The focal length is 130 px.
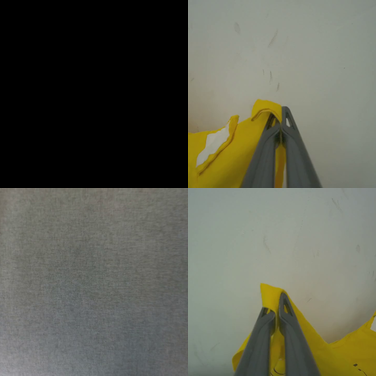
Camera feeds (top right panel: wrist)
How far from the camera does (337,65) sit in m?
0.194

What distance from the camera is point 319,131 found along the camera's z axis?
0.230 metres

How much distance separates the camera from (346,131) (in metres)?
0.215

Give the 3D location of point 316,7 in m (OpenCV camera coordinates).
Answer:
(0.047, -0.119, 0.183)

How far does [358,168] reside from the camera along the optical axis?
0.736 feet

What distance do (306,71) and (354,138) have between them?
14.1cm

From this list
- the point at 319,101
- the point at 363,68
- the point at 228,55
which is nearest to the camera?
the point at 363,68

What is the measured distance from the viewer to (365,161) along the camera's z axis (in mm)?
217

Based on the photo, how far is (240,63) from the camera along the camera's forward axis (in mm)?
244

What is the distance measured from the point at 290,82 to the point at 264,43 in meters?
0.078

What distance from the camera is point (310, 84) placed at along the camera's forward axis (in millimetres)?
214

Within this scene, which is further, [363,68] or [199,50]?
[199,50]

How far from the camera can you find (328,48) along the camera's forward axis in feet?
0.630

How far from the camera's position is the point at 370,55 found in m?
0.178

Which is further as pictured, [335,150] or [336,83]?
[335,150]

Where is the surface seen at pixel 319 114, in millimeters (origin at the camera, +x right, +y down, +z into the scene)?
(65, 36, 222)

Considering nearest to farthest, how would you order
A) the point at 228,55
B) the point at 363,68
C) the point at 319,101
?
the point at 363,68 → the point at 319,101 → the point at 228,55

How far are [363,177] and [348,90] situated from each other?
173 mm

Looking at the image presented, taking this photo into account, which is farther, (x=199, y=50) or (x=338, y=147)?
(x=199, y=50)

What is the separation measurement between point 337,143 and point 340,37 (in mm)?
174

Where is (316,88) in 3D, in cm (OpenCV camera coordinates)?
(5.7, -0.8, 21.2)

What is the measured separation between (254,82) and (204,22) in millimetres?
143
